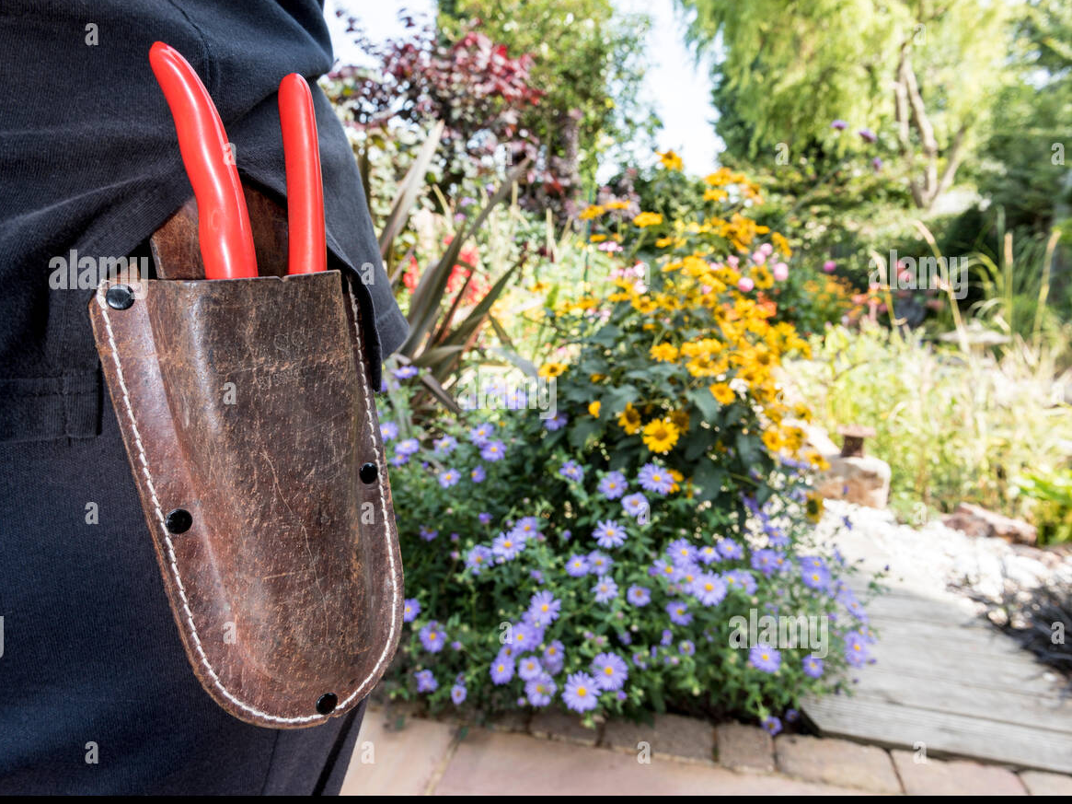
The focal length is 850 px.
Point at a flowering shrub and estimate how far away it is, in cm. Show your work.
Position in the image: (631, 506)
Edges: (531, 706), (766, 227)
Size in pixels = sqrt((766 - 531)^2 + (706 - 227)^2) = 534 px
Real size ≈ 78.1 cm
Depth = focal length * real size / size in pixels = 850 * 78.1 / 534 = 124.3 cm
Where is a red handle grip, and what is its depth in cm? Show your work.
Position in the image: (207, 168)
Edges: (167, 44), (240, 276)
Size in pixels = sqrt((240 - 167)^2 + (276 - 44)^2) = 243 px
Real size ≈ 9.6 cm
Depth = focal length * real size / size in pixels = 850 * 9.6 / 243 = 33.6 cm
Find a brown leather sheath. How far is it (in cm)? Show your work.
Position in the image: (257, 471)
Edges: (192, 201), (322, 722)
Size in pixels = sqrt((322 - 192)^2 + (722 - 201)^2) = 537 px
Real size ≈ 21.8 cm
Depth = focal length * real size / size in pixels = 850 * 21.8 / 537 = 34.5 cm
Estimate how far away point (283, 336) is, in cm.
34.8
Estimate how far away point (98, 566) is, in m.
0.364
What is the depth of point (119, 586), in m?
0.368
